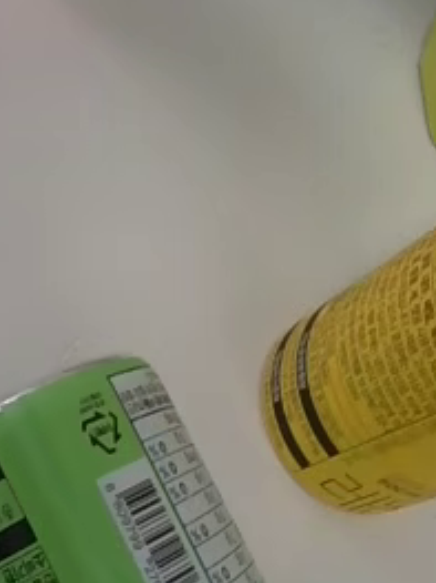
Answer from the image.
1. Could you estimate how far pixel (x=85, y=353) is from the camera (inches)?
9.5 inches.
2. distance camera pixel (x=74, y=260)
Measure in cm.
25.2 centimetres.
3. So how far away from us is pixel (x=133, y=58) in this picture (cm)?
29.6 centimetres.
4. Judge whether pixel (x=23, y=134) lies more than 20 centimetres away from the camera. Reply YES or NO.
YES.
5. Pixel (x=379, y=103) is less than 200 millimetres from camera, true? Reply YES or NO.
NO.
